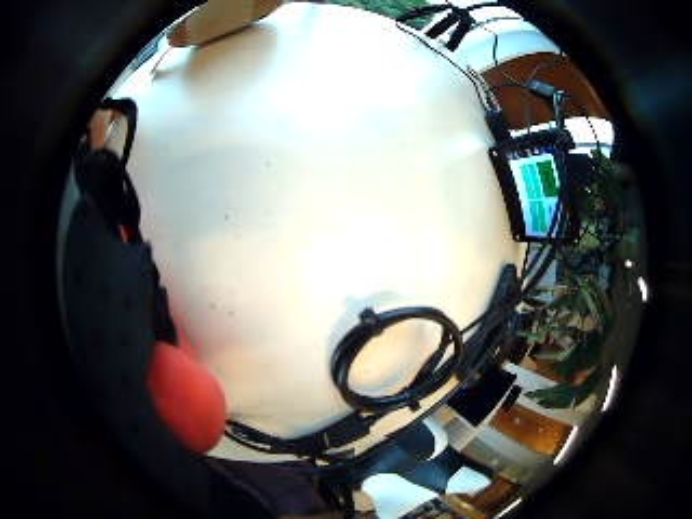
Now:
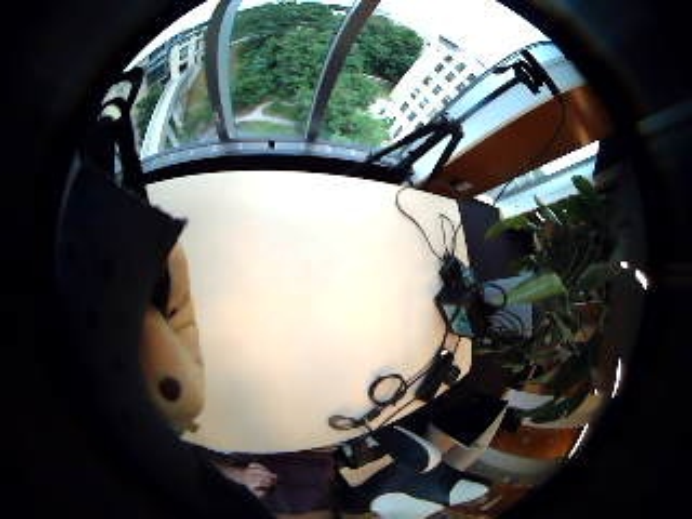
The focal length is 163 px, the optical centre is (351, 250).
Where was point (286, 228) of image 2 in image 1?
out of view
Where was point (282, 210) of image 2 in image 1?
out of view
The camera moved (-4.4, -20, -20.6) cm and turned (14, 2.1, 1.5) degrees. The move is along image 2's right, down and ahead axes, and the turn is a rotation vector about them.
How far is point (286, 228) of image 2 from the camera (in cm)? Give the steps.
Same point in image 1: out of view, so can't triangulate
Estimated depth: about 27.1 cm
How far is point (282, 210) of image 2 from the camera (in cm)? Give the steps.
Same point in image 1: out of view, so can't triangulate
Estimated depth: about 27.2 cm
